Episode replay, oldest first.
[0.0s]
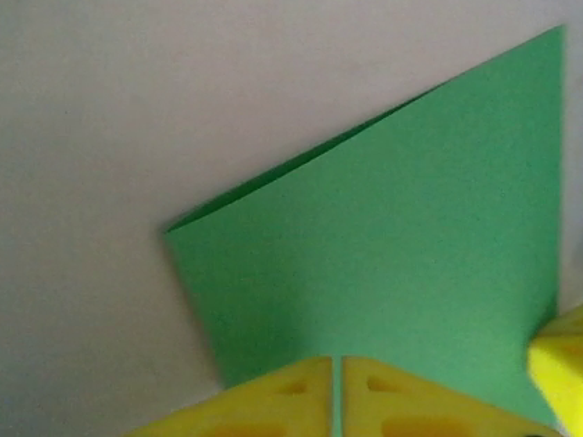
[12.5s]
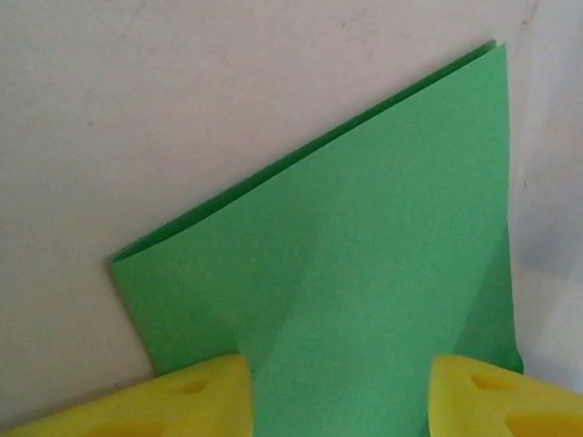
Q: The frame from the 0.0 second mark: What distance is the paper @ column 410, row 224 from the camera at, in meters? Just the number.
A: 0.112
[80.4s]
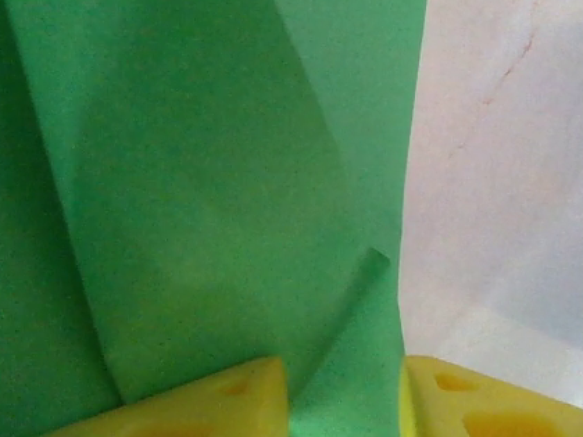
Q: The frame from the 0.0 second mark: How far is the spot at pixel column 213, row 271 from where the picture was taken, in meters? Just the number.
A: 0.089
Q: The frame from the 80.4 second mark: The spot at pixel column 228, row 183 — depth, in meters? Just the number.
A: 0.078
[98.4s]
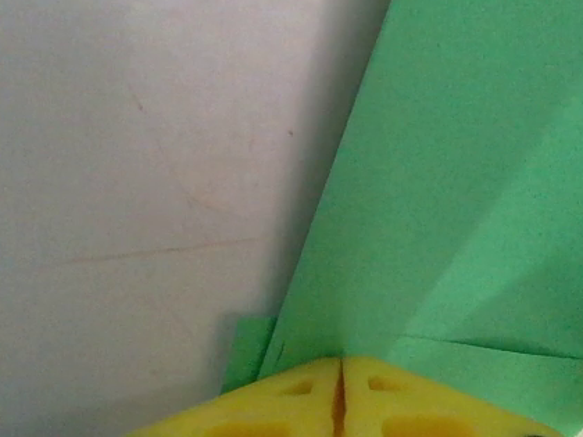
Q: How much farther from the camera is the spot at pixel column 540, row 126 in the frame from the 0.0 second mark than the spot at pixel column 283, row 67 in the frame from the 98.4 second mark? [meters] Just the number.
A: 0.048
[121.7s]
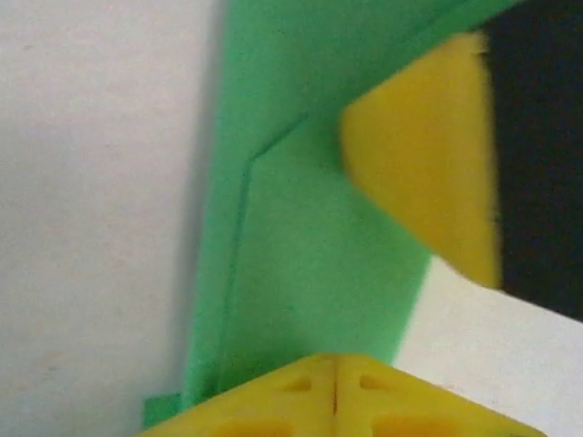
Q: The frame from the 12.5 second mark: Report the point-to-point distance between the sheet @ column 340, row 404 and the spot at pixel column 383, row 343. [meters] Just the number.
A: 0.016
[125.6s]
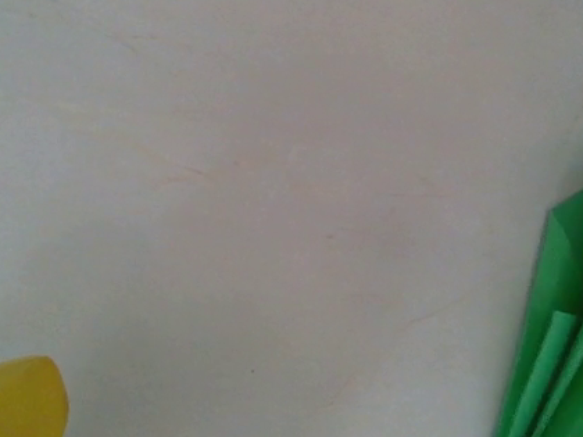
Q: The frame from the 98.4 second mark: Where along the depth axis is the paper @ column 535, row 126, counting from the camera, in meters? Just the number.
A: 0.103
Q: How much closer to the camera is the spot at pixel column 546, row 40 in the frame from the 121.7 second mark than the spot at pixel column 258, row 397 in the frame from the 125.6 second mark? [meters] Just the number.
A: 0.124
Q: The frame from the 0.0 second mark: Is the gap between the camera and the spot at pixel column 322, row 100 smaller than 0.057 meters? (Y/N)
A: N
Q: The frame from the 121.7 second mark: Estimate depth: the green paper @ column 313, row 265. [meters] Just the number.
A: 0.106
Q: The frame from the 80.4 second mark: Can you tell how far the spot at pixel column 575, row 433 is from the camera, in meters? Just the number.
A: 0.064
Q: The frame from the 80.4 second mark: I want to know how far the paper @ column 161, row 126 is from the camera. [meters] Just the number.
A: 0.069
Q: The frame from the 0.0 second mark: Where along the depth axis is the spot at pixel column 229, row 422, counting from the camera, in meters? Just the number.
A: 0.073
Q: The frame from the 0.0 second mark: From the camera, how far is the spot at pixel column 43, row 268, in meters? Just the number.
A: 0.075
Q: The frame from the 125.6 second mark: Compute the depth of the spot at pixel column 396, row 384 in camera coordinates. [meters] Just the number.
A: 0.203
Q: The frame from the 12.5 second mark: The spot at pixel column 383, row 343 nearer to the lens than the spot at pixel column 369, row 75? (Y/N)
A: N
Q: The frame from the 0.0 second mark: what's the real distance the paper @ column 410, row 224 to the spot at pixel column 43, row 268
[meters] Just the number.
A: 0.068
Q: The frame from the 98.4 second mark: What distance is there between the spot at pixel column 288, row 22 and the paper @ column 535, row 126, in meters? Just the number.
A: 0.056
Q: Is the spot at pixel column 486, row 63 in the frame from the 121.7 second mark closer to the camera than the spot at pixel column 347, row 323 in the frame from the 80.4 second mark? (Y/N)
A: Y
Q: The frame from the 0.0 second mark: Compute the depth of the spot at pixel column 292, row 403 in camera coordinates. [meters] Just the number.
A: 0.075
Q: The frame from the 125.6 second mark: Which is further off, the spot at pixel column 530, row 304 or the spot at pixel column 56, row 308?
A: spot at pixel column 530, row 304
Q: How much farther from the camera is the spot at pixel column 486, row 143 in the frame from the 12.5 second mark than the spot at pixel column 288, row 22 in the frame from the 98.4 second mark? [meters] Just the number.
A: 0.054
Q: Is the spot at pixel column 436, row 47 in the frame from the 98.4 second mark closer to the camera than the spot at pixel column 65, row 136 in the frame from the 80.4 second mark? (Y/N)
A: N
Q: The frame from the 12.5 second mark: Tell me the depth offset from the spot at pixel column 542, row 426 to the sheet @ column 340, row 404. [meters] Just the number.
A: 0.048
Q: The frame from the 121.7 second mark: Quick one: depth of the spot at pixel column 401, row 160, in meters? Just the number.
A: 0.085
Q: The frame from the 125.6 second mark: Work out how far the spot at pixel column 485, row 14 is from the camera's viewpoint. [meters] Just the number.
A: 0.228
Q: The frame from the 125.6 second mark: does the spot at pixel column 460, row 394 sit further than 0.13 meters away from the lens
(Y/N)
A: Y
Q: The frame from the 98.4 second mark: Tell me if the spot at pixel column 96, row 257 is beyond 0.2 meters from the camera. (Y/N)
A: N
